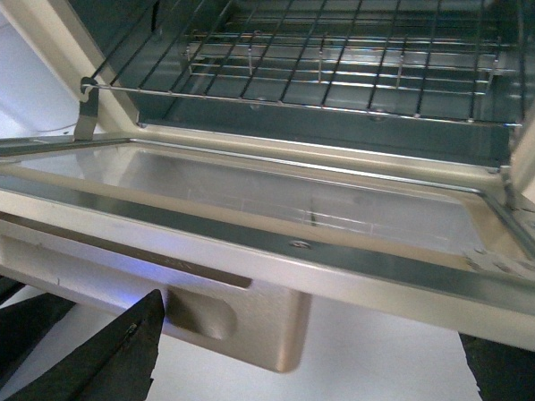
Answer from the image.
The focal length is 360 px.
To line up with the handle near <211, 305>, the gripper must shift left.
